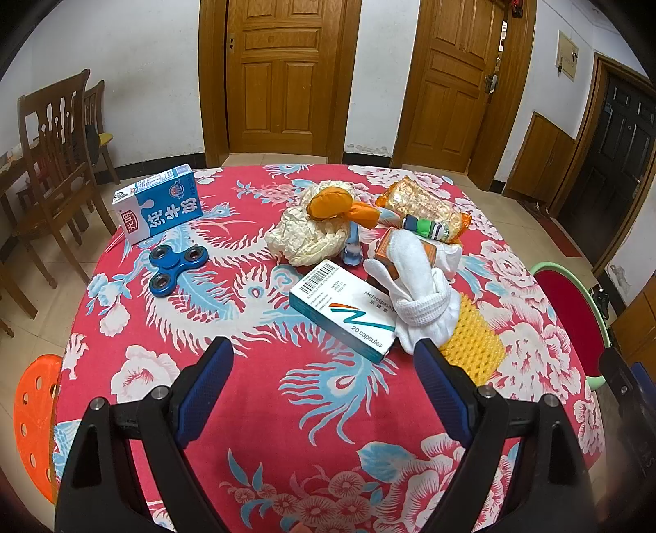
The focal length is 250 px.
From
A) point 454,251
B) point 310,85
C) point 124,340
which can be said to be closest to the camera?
point 124,340

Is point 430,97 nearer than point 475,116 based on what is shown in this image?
Yes

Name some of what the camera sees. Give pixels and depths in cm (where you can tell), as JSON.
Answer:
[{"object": "red flowered table", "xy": [254, 393], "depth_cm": 15.7}, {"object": "orange plastic stool", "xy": [32, 417]}, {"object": "white sock", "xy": [417, 295], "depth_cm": 15.6}, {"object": "blue milk carton", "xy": [160, 209], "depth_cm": 24.9}, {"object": "blue fidget spinner", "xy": [174, 264], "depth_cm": 21.8}, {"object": "clear snack bag", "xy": [426, 204]}]

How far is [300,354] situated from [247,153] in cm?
200.8

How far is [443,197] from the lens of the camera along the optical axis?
38.5 cm

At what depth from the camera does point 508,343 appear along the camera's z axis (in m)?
0.193

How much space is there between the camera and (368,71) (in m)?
1.185

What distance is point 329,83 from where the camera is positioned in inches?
53.80

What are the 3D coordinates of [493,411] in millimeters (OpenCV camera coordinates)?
(53, 44, 57)

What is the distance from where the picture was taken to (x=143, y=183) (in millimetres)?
233

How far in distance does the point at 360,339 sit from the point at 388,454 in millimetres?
87

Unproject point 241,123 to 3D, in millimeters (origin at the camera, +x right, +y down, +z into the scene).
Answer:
(-640, -1140, 1625)

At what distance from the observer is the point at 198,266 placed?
23.0 cm

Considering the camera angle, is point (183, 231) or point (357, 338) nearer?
point (357, 338)

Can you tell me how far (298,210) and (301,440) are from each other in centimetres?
17.9

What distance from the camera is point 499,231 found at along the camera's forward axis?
4.563 feet

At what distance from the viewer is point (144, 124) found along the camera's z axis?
1.252 metres

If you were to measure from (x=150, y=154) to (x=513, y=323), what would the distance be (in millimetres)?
2202
